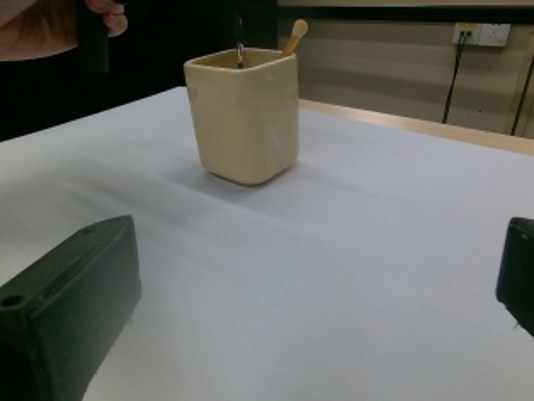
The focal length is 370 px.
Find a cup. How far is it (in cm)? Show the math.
Location: (249, 114)
Opposite edges: (240, 69), (246, 184)
Size in the image = sqrt((246 - 240)**2 + (184 - 69)**2) = 115 px
Physical size ~ 10.4 cm
Depth = focal length * physical size / size in the image = 370 * 10.4 / 115 = 33.5 cm
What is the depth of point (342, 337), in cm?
20.6
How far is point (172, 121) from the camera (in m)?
0.525
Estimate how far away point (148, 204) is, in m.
0.335
